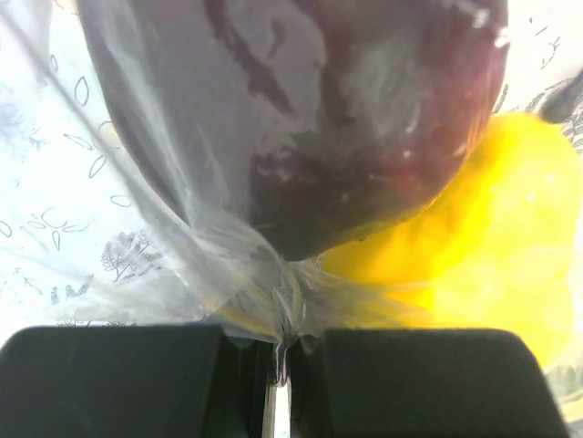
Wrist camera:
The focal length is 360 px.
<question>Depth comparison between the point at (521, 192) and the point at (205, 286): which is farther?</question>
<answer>the point at (205, 286)</answer>
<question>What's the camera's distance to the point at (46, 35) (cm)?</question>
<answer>10 centimeters</answer>
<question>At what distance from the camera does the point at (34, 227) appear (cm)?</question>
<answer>12 centimeters</answer>
